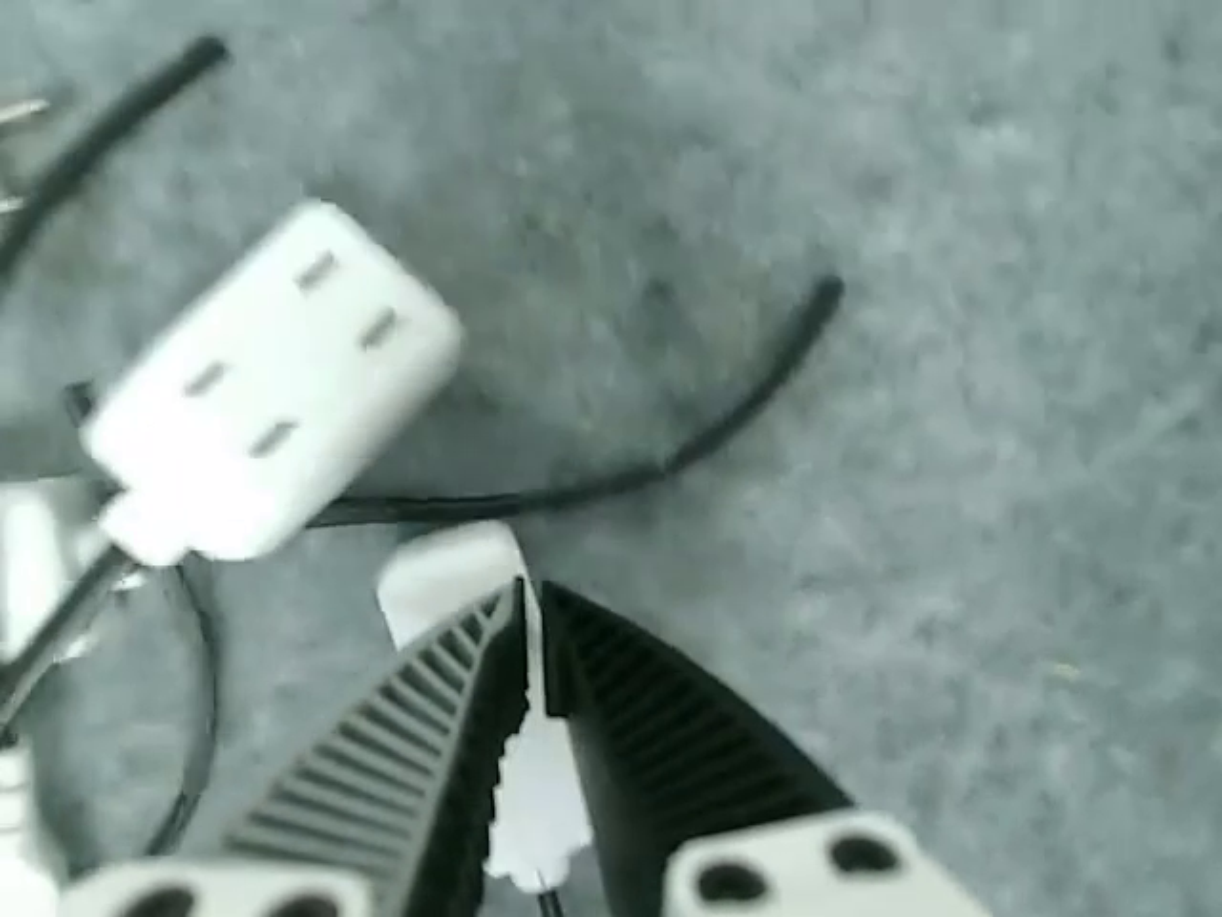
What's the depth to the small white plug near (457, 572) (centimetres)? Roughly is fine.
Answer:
13 centimetres
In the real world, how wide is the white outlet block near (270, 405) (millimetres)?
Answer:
30 millimetres
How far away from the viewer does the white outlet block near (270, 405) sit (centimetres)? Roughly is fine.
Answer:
11 centimetres
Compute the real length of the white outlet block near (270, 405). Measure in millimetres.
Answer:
53 millimetres
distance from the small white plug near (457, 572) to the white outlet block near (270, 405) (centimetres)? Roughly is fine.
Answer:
4 centimetres
